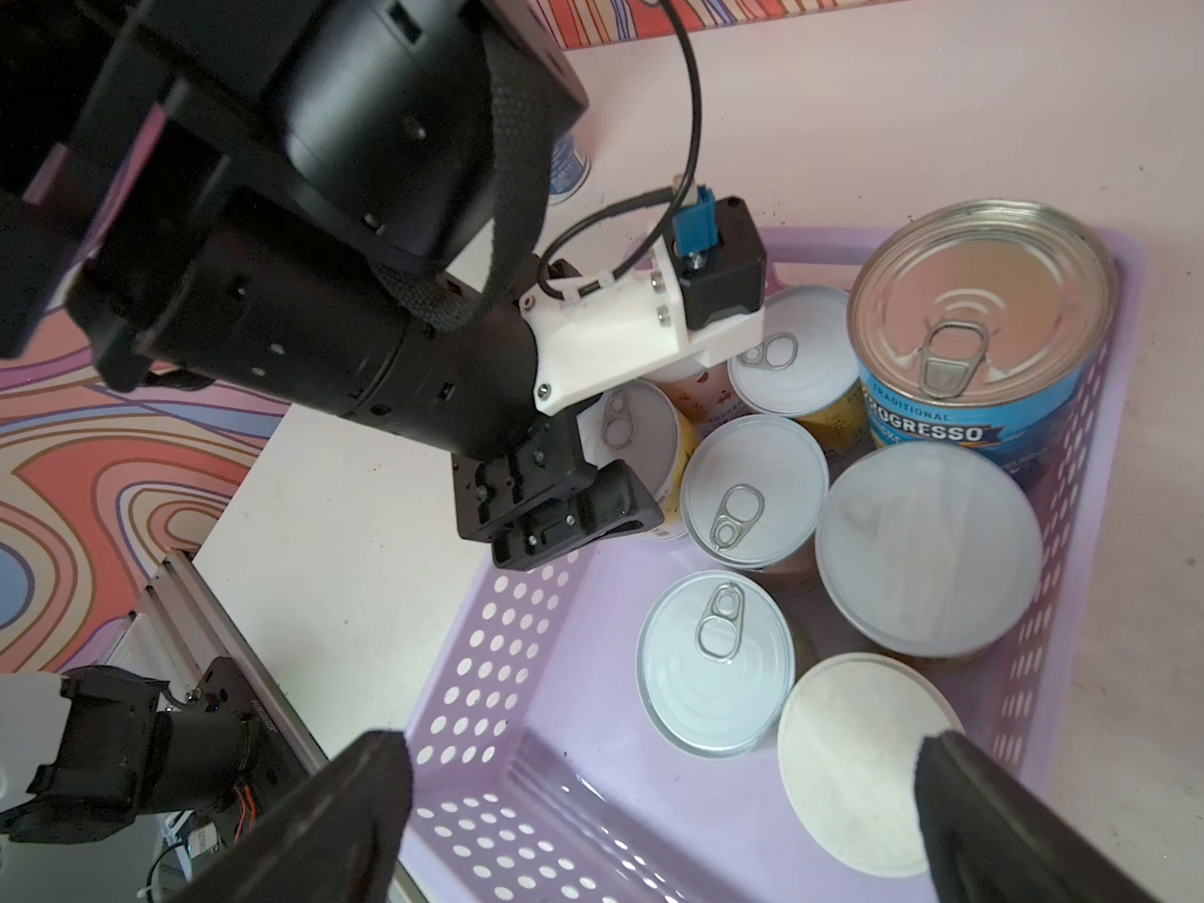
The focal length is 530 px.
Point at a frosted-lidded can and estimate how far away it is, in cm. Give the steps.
Position in the image: (929, 548)
Edges: (908, 655), (950, 445)
Apparent size = √((950 - 908)² + (655 - 445)²) = 214 px
True size ≈ 7.6 cm
Depth = focal length × true size / apparent size = 530 × 7.6 / 214 = 18.8 cm
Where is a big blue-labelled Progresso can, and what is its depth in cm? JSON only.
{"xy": [979, 320], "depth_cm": 19.6}
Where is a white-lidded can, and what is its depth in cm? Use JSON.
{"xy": [865, 761], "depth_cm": 19.0}
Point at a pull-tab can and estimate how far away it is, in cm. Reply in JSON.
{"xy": [714, 661], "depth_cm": 24.1}
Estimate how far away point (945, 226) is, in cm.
21.2
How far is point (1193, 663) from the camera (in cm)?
21.8
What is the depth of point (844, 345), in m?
0.272
